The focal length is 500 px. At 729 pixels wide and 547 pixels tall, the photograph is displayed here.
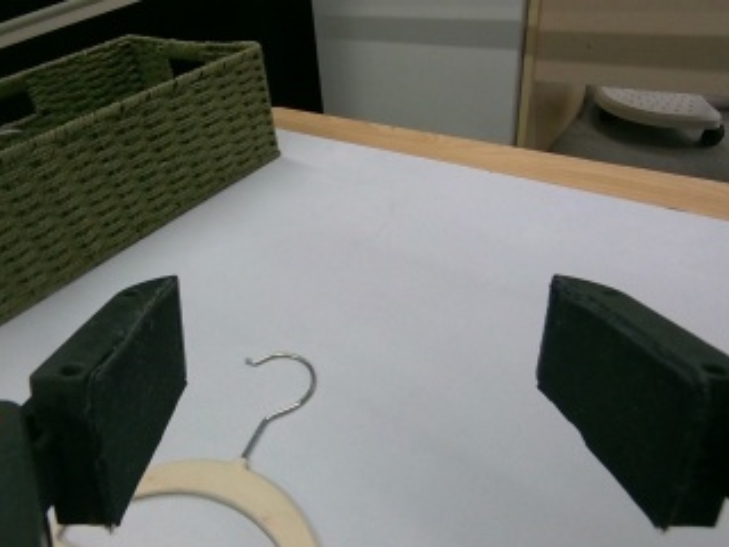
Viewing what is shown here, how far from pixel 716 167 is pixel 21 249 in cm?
176.8

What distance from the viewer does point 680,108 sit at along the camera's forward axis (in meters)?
1.639

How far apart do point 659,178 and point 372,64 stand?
132.4cm

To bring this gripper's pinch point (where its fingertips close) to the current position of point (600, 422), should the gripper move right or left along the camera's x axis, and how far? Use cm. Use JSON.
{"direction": "right", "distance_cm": 4.1}

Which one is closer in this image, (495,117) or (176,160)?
(176,160)

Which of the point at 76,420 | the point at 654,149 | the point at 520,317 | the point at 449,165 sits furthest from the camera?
the point at 654,149

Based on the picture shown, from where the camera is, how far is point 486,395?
0.927 ft

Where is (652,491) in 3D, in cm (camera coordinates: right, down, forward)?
(4.2, 3.2, 7.6)

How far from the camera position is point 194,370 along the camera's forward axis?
31.5 centimetres

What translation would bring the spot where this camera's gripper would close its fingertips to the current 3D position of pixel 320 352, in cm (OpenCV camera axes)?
(-2.7, 4.4, 20.6)

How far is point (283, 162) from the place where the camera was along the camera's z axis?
540 millimetres

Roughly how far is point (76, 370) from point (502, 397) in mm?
251

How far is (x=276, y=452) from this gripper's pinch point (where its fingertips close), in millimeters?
182

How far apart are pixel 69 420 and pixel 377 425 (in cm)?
22.6

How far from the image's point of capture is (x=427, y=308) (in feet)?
1.119

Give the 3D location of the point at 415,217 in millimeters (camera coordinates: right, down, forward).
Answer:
(42, -47, 428)

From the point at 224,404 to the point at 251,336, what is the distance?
0.185 feet

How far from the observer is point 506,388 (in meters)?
0.285

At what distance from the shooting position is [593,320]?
0.287ft

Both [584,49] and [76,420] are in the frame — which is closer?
[76,420]

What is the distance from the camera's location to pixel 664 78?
125.9 cm

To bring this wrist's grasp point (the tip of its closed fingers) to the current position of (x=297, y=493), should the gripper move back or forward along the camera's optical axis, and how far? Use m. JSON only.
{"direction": "forward", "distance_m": 0.133}

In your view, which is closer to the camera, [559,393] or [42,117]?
[559,393]

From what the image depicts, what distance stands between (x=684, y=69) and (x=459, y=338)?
4.105ft

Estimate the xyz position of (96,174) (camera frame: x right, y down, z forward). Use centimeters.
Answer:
(-22.2, -8.2, 39.1)

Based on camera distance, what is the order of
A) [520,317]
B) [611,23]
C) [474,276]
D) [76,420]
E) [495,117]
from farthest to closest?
[495,117]
[611,23]
[474,276]
[520,317]
[76,420]

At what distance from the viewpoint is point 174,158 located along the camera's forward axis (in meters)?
0.444
